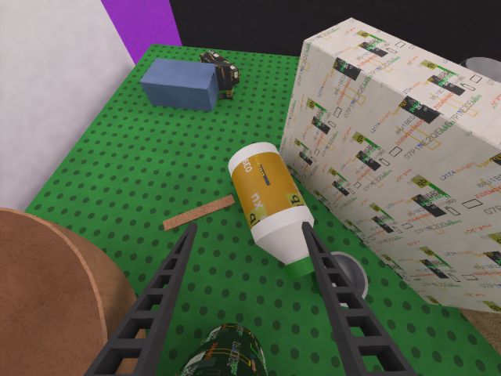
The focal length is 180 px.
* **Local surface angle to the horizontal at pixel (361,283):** 88 degrees
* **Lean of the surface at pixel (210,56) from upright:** 90 degrees
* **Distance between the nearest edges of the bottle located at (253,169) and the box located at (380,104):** 11 millimeters
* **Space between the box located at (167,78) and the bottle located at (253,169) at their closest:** 145 millimeters
